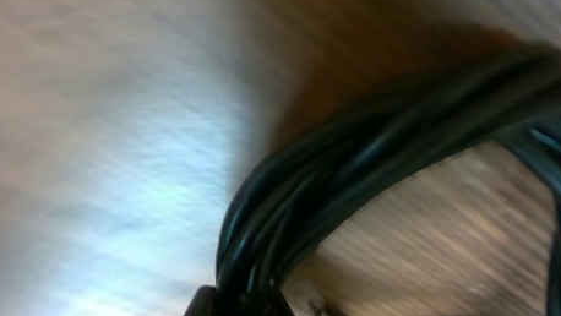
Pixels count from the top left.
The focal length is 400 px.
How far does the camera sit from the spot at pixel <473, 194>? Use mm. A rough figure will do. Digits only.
97
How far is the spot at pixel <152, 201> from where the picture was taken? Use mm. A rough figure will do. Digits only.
105
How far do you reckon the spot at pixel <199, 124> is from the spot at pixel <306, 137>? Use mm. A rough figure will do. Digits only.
25
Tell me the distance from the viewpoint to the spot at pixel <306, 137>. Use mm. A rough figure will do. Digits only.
90
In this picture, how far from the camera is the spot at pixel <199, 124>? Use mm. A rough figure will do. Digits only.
92
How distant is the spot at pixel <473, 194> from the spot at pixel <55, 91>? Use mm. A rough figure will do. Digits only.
101
